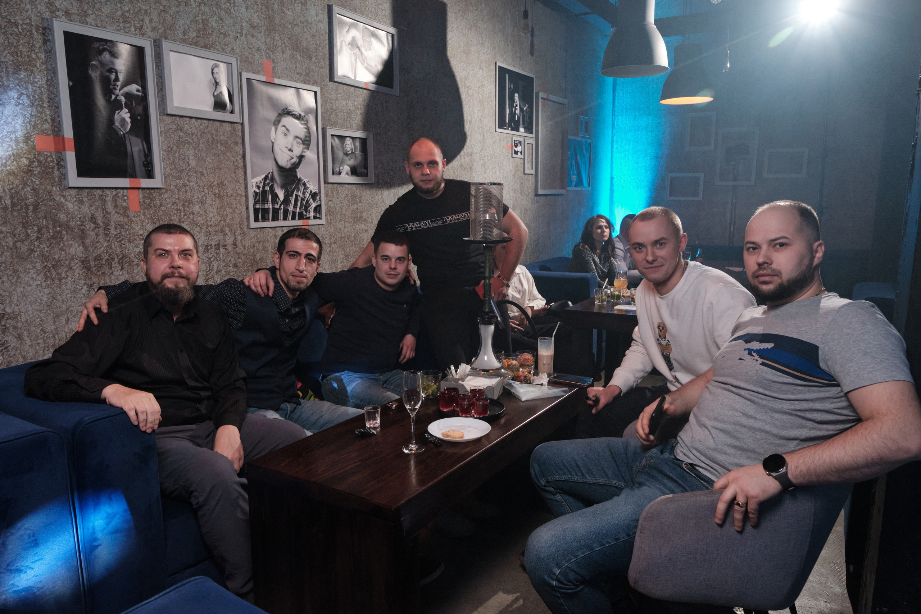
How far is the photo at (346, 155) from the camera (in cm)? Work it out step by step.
Edge pixels: (349, 129), (349, 183)
Real size: about 28.5 cm
Size in pixels = 183 - 129 = 54 px
Focal length: about 610 px
Distance = focal length * real size / size in pixels = 610 * 28.5 / 54 = 321.9 cm
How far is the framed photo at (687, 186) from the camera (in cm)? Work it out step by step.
Edge pixels: (666, 186), (703, 186)
Real size: about 36.8 cm
Size in pixels = 703 - 666 = 37 px
Distance = focal length * real size / size in pixels = 610 * 36.8 / 37 = 606.7 cm
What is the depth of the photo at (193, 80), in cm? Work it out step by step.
Edge pixels: (162, 80), (239, 80)
Real size: about 31.4 cm
Size in pixels = 239 - 162 = 77 px
Distance = focal length * real size / size in pixels = 610 * 31.4 / 77 = 248.8 cm
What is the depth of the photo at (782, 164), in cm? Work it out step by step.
Edge pixels: (763, 163), (807, 162)
Real size: about 40.1 cm
Size in pixels = sqrt((807 - 763)^2 + (163 - 162)^2) = 44 px
Distance = focal length * real size / size in pixels = 610 * 40.1 / 44 = 555.9 cm
